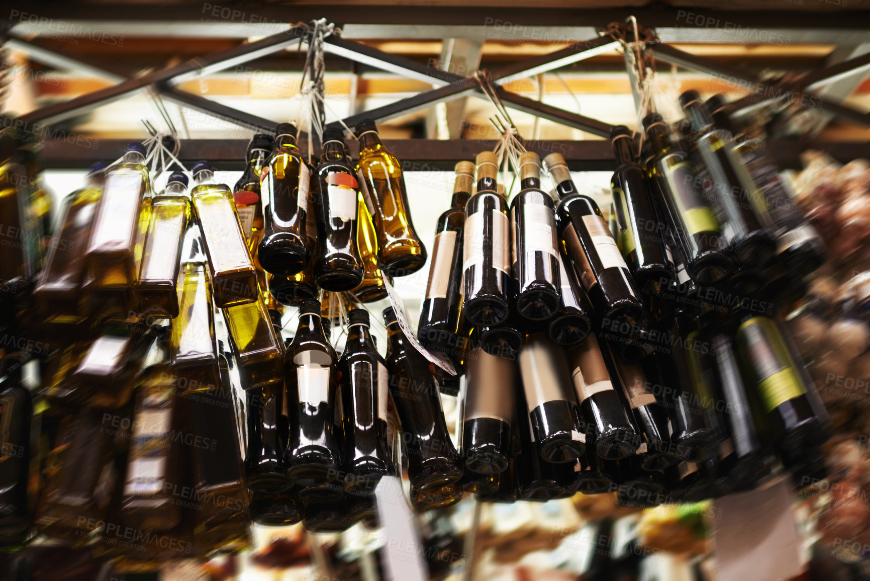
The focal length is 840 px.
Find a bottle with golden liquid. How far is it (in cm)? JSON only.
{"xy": [70, 254], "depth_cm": 93.4}
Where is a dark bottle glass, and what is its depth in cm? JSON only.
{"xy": [311, 409], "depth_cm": 95.4}
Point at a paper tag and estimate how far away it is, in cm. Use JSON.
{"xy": [410, 331], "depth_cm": 104.8}
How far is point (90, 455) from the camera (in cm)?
87.3
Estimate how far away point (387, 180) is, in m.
1.19
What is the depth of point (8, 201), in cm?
104.8
